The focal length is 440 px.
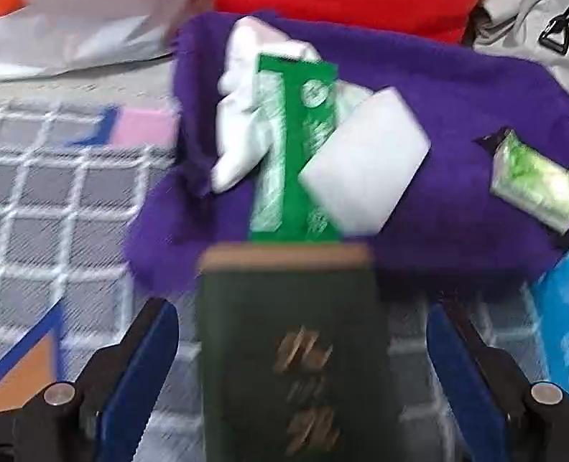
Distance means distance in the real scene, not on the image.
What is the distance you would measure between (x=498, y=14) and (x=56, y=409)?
43.4 centimetres

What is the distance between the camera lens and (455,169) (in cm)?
31.2

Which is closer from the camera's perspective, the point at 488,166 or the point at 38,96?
the point at 38,96

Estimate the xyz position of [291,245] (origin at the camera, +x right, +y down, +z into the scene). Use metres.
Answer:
(0.003, 0.006, 0.194)

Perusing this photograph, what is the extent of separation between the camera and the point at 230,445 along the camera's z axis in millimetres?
147

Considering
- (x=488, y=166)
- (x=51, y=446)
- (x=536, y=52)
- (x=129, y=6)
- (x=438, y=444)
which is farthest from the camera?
(x=536, y=52)

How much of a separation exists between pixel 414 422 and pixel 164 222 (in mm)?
169

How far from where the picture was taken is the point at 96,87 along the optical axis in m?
0.30

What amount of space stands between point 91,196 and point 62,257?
0.143ft

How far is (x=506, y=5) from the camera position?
0.34m

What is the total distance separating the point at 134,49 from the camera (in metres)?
0.29

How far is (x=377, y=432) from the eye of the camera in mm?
155

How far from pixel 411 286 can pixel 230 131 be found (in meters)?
0.14

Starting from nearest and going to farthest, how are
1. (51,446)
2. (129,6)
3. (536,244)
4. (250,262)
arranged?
(51,446) < (250,262) < (129,6) < (536,244)

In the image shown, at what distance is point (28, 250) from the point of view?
230 mm

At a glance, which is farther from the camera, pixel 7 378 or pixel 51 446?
pixel 7 378

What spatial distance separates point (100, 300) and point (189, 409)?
74 millimetres

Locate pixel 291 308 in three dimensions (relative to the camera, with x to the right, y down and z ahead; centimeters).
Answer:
(0.3, 3.2, 17.7)

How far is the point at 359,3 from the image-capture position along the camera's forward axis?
0.32 metres

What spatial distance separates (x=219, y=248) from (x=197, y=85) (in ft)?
0.44

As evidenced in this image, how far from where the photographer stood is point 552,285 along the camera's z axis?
243mm

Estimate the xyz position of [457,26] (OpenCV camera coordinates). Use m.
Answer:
(0.154, -0.181, 0.343)

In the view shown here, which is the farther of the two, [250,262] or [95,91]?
[95,91]
